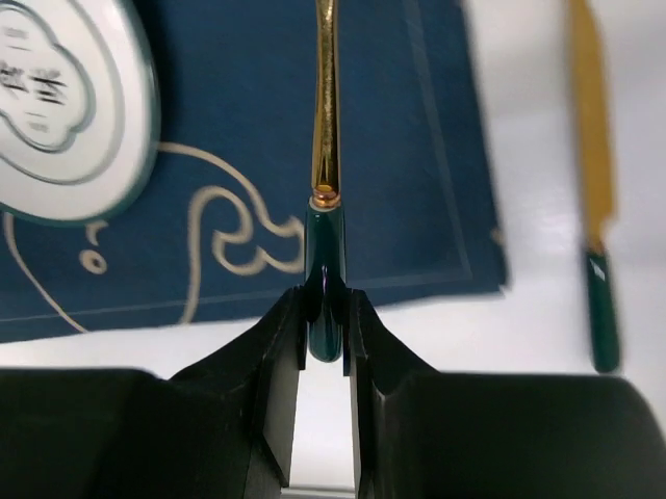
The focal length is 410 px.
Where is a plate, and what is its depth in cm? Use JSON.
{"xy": [79, 109], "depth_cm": 22.6}
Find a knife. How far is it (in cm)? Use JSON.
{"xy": [595, 158], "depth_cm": 18.4}
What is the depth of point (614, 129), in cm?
17.8
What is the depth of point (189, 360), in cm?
30.8
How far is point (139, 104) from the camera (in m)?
0.211
